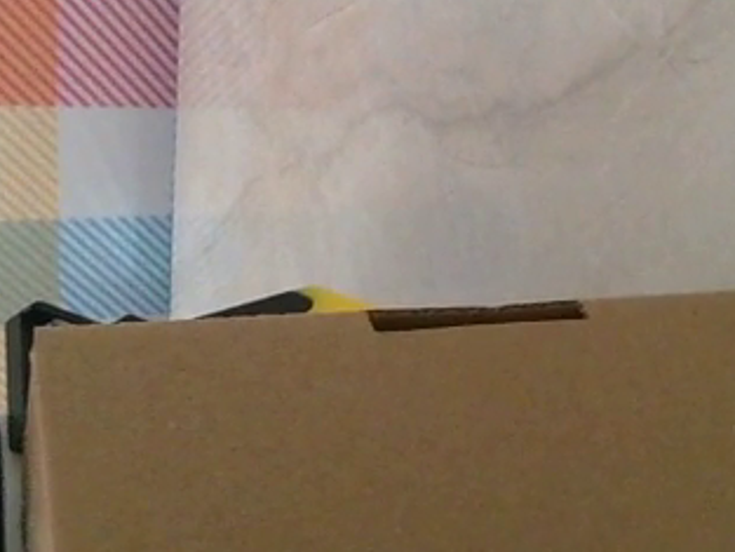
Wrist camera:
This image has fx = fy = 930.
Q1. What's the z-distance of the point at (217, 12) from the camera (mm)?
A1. Its depth is about 538 mm.

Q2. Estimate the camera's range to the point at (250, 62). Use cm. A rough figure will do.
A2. Roughly 49 cm.

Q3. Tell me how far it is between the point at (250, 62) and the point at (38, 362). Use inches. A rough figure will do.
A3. Around 15 in.

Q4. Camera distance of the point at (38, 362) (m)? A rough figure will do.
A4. Around 0.12 m.

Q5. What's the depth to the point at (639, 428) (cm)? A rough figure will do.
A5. That's 15 cm.

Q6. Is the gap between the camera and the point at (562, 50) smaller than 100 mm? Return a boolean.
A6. false

